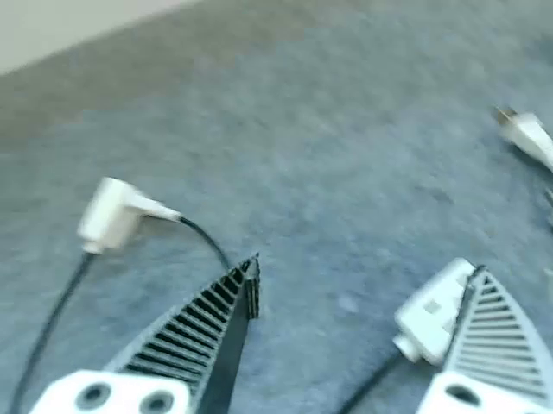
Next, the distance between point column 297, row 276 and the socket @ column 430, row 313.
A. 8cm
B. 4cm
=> A
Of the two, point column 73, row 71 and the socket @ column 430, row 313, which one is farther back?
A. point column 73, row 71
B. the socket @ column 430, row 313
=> A
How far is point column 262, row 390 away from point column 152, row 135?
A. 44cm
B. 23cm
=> B
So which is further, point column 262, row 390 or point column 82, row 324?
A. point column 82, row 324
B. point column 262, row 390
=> A
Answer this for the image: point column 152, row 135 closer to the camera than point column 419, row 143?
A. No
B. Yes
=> A
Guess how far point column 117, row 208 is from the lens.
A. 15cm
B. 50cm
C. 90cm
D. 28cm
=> D
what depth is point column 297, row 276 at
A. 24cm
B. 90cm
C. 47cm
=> A
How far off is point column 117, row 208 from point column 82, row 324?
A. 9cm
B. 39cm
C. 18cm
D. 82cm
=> A
